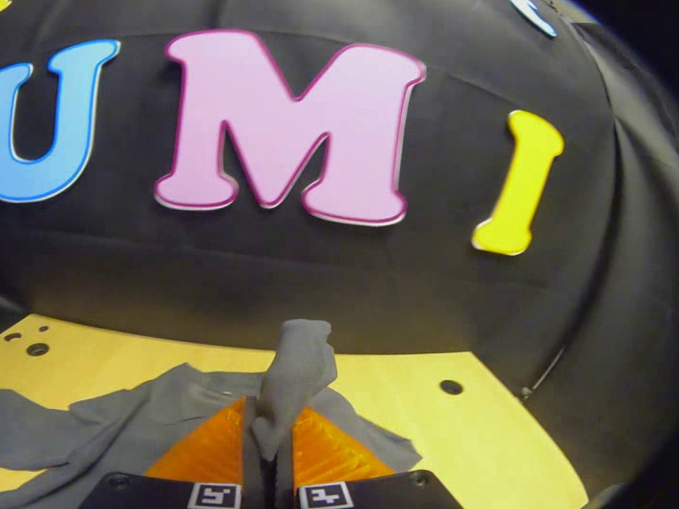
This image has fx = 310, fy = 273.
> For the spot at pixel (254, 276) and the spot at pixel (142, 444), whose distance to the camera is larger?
the spot at pixel (254, 276)
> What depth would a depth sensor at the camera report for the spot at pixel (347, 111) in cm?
37.4 centimeters
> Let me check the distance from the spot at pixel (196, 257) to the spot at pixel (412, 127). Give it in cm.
39.3 centimeters
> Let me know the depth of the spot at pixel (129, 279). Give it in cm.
42.2 centimeters
